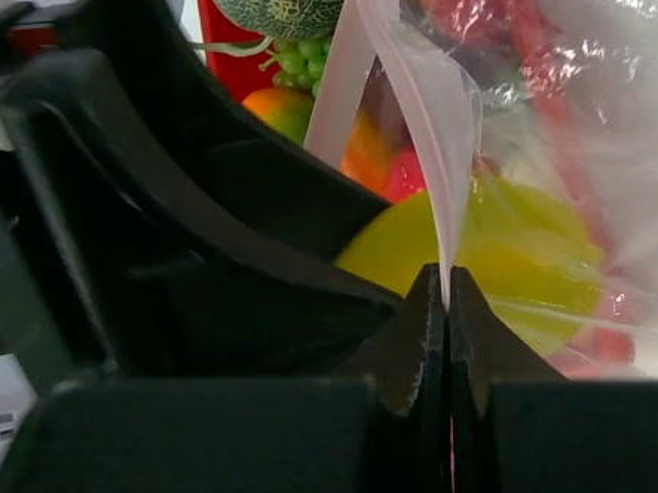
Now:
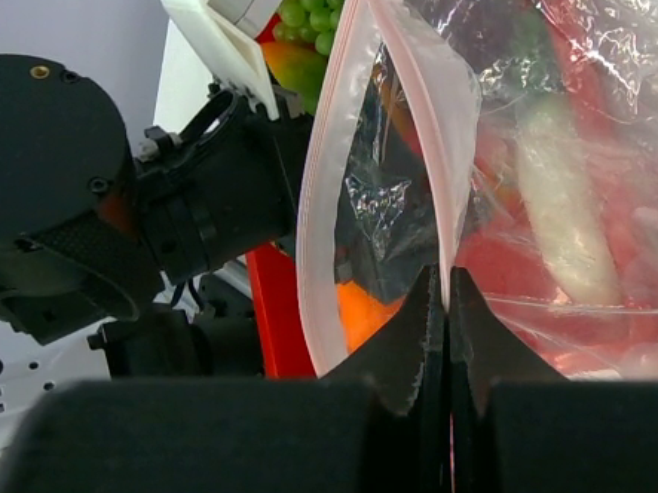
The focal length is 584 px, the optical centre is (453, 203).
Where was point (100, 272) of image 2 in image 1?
moved
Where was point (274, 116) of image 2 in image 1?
moved
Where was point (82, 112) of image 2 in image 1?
moved
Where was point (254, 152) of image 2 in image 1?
moved
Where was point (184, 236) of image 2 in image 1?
moved
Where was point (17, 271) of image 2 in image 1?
moved
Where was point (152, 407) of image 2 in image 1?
on the gripper
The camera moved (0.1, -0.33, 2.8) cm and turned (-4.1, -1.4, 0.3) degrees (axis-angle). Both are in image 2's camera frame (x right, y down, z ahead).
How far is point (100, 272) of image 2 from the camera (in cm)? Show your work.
Same point in image 1: it moved, so can't triangulate
Estimated depth ≈ 18.0 cm
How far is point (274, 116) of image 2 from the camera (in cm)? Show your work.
Same point in image 1: it moved, so can't triangulate
Estimated depth ≈ 23.1 cm
